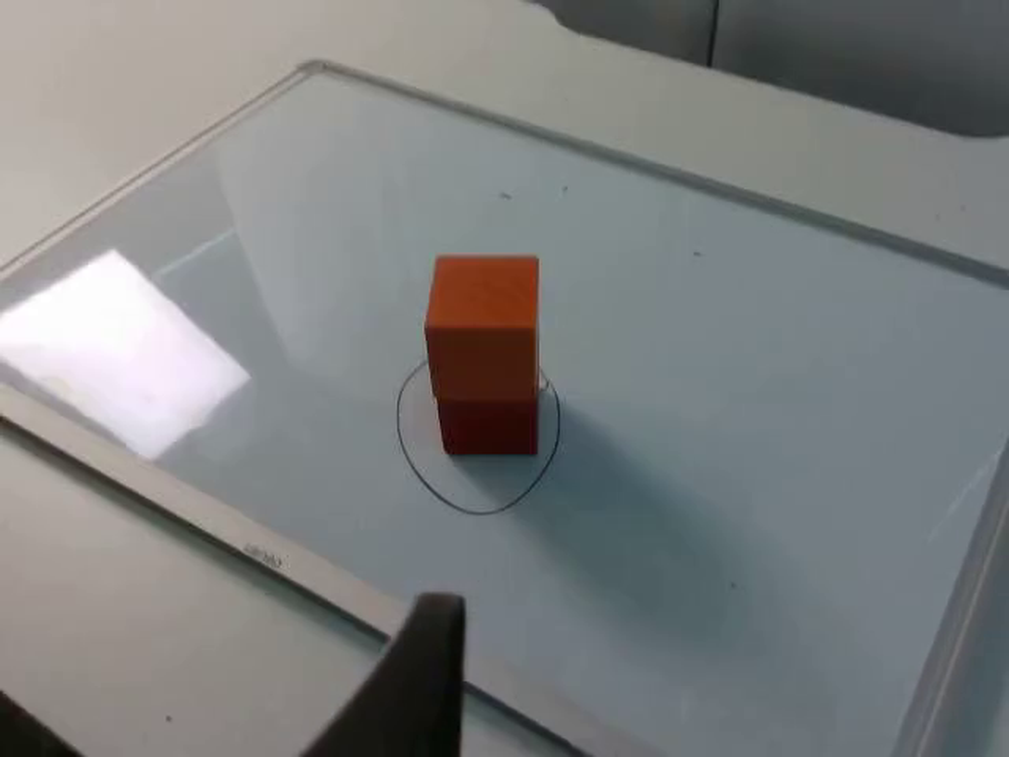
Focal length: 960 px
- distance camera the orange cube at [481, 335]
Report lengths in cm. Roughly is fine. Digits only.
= 42
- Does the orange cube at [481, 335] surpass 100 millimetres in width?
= No.
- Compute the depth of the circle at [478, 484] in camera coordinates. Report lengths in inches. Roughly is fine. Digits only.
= 19
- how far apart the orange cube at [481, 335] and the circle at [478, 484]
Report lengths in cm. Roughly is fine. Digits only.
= 9
